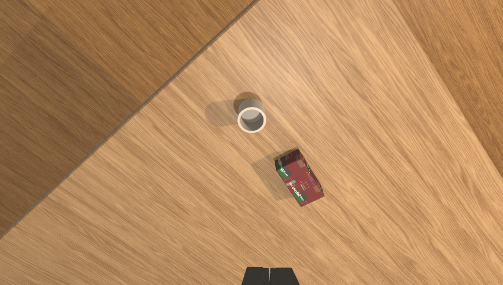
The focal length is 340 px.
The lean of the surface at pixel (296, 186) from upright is 90 degrees.
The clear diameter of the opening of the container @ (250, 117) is 3 cm.
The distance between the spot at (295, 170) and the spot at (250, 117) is 10 cm.
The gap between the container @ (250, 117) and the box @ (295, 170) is 7 cm.
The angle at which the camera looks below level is 60 degrees.
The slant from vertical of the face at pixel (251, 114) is 90 degrees.
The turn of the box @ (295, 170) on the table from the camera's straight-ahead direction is 29 degrees.
